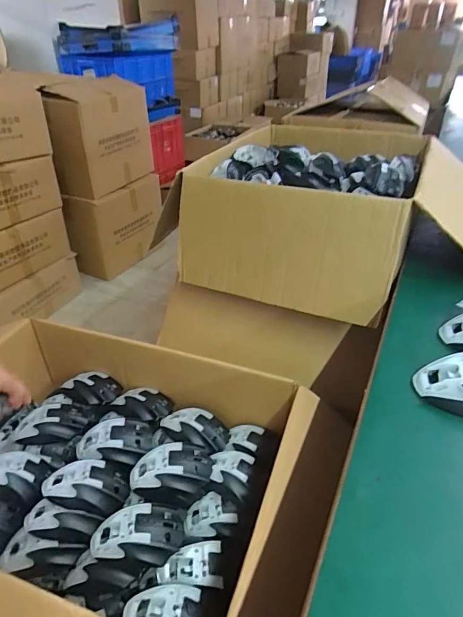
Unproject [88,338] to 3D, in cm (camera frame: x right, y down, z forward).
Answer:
(-25.3, 5.3, 70.8)

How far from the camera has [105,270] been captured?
79.84 inches

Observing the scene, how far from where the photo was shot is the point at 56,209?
1635 mm

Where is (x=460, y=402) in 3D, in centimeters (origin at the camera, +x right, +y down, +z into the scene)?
(22.3, 9.2, 39.1)

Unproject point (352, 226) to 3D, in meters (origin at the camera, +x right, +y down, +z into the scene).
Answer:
(0.179, -0.120, 0.592)

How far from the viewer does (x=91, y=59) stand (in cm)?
200.2

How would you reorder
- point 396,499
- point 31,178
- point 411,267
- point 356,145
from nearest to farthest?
point 396,499, point 411,267, point 356,145, point 31,178

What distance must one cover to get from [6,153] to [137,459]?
1267mm

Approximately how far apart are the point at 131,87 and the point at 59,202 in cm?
68.5

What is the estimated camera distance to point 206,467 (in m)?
0.586

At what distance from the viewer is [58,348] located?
0.734m

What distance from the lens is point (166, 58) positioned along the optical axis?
2201 mm

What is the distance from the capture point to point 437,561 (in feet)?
0.962

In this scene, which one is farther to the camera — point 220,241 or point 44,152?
point 44,152

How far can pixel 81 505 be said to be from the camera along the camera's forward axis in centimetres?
54.3

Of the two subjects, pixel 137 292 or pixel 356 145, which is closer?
pixel 356 145

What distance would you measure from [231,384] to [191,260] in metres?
0.231

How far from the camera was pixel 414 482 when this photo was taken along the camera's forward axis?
0.344m

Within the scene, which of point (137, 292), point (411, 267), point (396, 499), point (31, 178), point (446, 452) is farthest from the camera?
point (137, 292)

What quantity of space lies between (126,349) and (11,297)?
3.635ft

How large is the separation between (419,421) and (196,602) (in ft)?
1.056

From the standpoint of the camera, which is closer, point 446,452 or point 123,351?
point 446,452

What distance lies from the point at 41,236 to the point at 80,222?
0.284m
